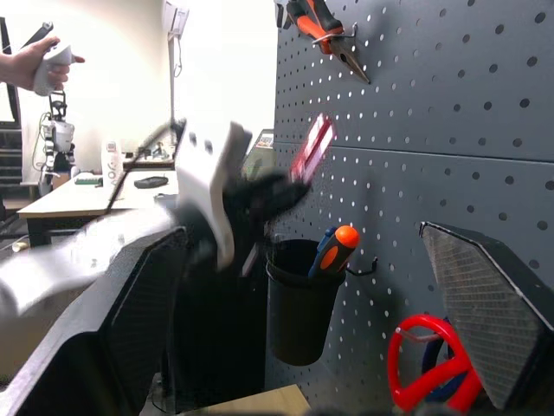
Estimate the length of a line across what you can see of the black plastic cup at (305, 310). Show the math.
Real size ≈ 13.3 cm
Endpoints: (305, 240), (305, 365)
Size in the image = 365 − 240 = 125 px
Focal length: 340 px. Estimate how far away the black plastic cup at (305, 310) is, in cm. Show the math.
Distance from the camera = focal length × real size ÷ size in the image = 340 × 13.3 ÷ 125 = 36.2 cm
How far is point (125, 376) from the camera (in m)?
0.066
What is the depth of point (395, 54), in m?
0.316
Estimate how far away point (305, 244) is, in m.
0.388
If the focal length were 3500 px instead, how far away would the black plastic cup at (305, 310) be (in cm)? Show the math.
Distance from the camera = focal length × real size ÷ size in the image = 3500 × 13.3 ÷ 125 = 372.4 cm
